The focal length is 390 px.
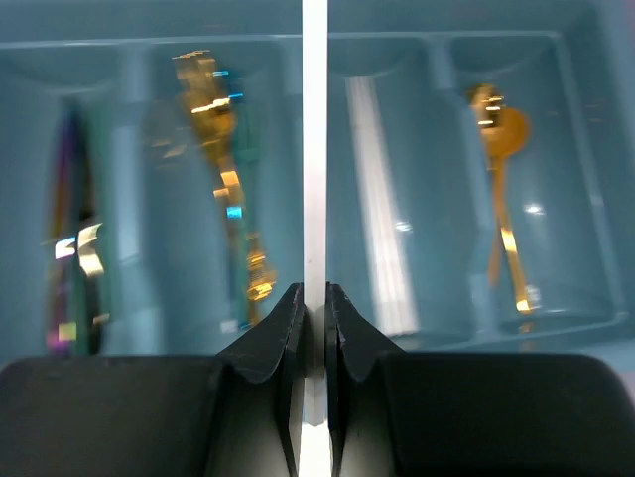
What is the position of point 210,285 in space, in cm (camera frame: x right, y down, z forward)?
(-8.1, 3.8, 30.8)

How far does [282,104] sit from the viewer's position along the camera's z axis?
0.315 meters

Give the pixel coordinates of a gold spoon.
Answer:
[501, 189]

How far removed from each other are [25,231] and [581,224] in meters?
0.436

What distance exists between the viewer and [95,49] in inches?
11.17

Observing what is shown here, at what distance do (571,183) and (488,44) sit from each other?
0.137 meters

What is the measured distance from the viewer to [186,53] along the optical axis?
29.7 centimetres

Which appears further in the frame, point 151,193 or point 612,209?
point 612,209

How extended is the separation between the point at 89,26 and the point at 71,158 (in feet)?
0.327

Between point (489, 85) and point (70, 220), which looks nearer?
point (70, 220)

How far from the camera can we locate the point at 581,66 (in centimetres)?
31.6

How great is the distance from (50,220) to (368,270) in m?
0.254

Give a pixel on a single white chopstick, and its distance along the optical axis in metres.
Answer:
(315, 149), 0.104 metres

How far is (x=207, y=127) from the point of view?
315 millimetres

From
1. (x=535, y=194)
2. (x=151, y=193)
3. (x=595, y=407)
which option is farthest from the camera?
(x=535, y=194)

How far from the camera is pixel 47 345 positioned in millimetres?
285

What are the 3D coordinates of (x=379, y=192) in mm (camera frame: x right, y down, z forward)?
(56, -38, 337)

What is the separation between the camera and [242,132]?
12.76 inches

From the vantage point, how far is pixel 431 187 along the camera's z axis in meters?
0.322
